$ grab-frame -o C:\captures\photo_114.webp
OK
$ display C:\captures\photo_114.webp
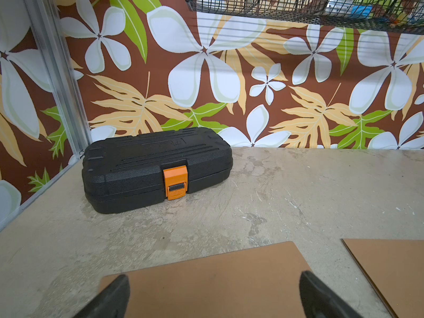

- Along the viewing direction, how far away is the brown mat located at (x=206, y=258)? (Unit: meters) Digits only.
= 0.222
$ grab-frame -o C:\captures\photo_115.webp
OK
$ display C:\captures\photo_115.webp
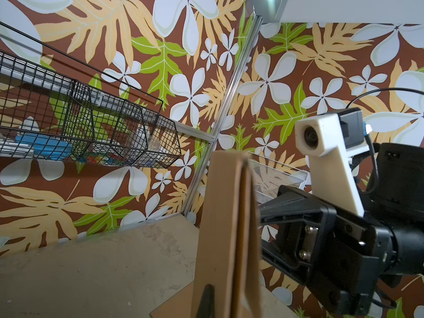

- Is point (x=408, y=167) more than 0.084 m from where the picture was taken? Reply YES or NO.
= YES.
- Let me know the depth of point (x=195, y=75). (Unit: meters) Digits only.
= 0.636
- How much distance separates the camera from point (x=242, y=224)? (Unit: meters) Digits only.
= 0.091
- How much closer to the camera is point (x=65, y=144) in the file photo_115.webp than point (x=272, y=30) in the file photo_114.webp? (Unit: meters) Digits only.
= 0.103
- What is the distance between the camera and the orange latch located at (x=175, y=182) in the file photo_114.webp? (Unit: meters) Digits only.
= 0.283
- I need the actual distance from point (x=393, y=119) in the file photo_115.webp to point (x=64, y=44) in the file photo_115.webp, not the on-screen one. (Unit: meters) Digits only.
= 0.850
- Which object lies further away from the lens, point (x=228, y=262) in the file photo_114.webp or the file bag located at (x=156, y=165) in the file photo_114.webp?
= file bag located at (x=156, y=165) in the file photo_114.webp
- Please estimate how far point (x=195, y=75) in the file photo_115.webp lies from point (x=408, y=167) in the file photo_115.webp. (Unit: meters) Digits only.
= 0.604
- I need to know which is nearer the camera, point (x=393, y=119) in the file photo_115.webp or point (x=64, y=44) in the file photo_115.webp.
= point (x=64, y=44) in the file photo_115.webp
